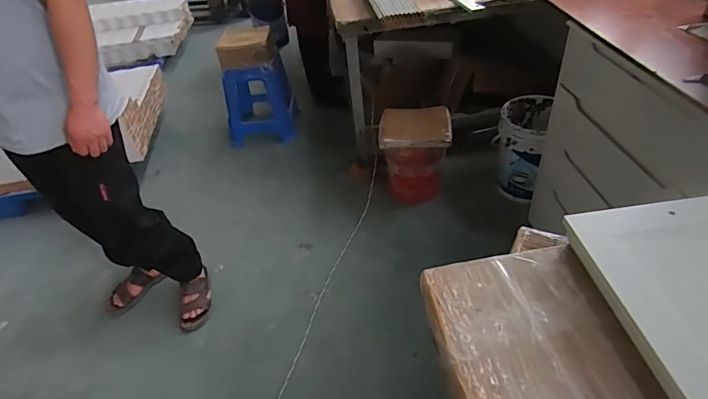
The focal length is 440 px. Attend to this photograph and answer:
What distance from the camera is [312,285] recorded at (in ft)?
5.449

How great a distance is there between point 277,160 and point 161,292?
2.943 ft

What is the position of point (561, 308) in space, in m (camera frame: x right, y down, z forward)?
(0.276, 0.145, 0.586)

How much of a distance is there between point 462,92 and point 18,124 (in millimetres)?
1610

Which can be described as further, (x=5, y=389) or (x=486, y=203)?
(x=486, y=203)

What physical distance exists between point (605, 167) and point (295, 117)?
167.5cm

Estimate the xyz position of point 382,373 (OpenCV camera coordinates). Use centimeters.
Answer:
(8.4, 52.5, 133.2)

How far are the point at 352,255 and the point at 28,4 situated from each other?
4.106 feet

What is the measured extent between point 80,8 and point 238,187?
1248 millimetres

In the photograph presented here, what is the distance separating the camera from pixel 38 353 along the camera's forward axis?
1.562 metres

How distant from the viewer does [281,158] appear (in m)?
2.299

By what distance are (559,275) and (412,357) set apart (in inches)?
32.88

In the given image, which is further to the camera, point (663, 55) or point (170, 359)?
point (170, 359)

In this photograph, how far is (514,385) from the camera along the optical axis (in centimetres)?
51.4

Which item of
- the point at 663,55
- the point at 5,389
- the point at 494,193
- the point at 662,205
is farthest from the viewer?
the point at 494,193

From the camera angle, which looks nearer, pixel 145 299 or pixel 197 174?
pixel 145 299

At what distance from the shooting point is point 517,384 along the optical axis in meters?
0.515

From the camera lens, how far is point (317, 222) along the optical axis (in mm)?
1896

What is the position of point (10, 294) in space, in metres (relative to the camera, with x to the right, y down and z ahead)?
(-1.347, 0.371, 1.739)

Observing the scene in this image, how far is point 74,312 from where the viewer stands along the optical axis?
1654 mm

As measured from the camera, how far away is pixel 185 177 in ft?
7.363

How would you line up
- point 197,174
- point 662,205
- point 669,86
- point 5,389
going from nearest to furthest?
point 662,205
point 669,86
point 5,389
point 197,174

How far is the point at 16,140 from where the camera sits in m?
1.122
